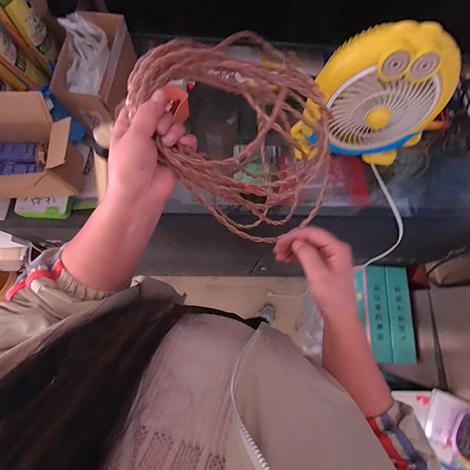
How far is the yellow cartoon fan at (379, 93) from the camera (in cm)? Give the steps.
Edges: (315, 79), (459, 79)
Real size ≈ 27.1 cm
Size in pixels = 459 − 315 = 144 px
Focal length ≈ 270 px
Distance = focal length × real size ÷ size in pixels = 270 × 27.1 ÷ 144 = 50.8 cm
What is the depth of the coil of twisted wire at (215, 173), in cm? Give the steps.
Edges: (147, 51), (309, 222)
Real size ≈ 31.1 cm
Size in pixels = √((309 − 147)² + (222 − 51)²) = 236 px
Distance = focal length × real size ÷ size in pixels = 270 × 31.1 ÷ 236 = 35.6 cm
